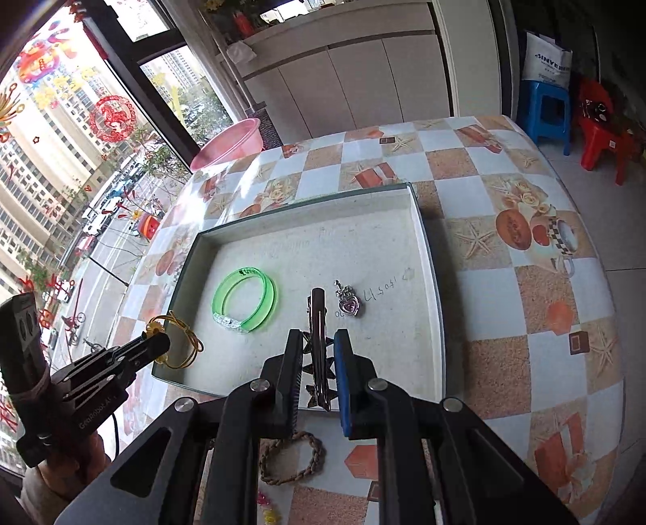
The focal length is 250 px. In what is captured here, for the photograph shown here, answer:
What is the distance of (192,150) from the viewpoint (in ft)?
3.42

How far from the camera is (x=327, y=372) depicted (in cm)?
11.7

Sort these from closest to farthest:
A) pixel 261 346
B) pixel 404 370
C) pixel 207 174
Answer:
pixel 404 370 → pixel 261 346 → pixel 207 174

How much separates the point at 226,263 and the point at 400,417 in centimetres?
30.5

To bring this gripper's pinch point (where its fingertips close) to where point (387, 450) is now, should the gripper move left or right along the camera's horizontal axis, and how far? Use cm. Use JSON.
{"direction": "right", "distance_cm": 1.7}

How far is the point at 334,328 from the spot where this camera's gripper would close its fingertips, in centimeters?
9.0

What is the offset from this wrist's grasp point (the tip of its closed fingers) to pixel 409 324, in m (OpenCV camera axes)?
(0.077, 0.004, 0.067)

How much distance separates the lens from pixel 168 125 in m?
0.88

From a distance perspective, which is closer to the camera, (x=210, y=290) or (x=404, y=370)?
(x=404, y=370)

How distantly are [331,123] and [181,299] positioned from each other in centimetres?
141.8

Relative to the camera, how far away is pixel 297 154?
0.42 meters

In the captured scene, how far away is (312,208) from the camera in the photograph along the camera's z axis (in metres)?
0.28

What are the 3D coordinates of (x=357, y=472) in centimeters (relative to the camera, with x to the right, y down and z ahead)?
(3.2, 15.4, 14.7)

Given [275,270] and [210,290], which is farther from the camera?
[210,290]

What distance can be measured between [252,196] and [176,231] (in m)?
0.17

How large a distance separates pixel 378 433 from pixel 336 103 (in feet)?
4.98

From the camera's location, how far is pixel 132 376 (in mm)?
139

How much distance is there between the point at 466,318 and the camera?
0.18 metres

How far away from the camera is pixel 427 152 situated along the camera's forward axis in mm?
299

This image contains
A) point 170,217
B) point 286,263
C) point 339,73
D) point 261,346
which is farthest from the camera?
point 339,73

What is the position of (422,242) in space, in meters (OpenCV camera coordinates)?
(0.095, -0.030, 0.206)

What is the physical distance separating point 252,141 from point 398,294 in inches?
38.20

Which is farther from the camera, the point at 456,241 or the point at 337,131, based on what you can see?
the point at 337,131

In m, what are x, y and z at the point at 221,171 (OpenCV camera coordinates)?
(-0.212, -0.235, 0.493)

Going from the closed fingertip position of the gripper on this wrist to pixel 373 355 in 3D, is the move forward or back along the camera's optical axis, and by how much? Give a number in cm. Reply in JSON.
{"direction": "forward", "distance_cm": 6.4}

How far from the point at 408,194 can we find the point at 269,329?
7.97 inches

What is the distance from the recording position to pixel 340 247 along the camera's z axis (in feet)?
0.86
